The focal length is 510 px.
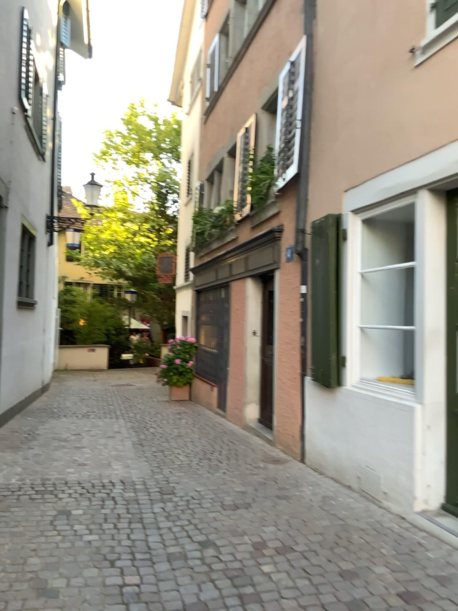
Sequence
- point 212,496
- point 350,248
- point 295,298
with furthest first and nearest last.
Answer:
point 295,298, point 350,248, point 212,496

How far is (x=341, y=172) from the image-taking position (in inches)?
176

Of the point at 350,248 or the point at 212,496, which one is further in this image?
the point at 350,248

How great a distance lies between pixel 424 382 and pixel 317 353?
4.42 feet

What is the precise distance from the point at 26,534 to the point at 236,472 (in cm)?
197

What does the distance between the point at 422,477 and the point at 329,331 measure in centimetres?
150

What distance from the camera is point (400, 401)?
12.0 feet

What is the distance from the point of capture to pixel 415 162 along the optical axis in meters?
3.54

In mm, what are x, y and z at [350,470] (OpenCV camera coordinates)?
(1001, 1397, 4137)

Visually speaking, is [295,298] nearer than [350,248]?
No

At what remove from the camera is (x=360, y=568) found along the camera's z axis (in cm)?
278

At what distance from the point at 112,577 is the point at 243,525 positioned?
102 cm

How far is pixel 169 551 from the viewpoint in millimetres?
2980

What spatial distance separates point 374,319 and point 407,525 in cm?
172

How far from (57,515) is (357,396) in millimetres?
2426

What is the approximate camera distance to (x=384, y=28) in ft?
13.1

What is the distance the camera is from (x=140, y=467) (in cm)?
473

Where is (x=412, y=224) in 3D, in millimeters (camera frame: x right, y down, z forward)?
(1528, -616, 4195)

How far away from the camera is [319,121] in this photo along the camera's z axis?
4.82m

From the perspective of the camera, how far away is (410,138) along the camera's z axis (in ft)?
11.9

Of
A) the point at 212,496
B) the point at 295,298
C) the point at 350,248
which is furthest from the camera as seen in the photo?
the point at 295,298

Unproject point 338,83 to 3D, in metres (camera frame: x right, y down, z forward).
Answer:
(1.00, -1.95, 4.59)
